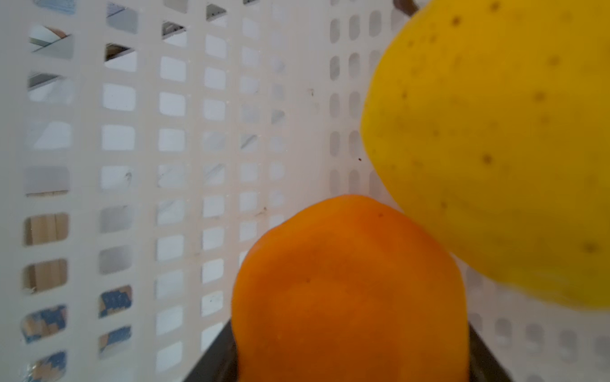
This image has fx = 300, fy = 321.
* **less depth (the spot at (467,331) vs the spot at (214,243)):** the spot at (467,331)
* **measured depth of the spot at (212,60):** 3.9 inches
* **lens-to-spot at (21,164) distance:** 2.8 inches
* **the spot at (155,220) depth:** 3.7 inches
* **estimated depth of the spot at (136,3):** 3.2 inches
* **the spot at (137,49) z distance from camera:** 3.3 inches
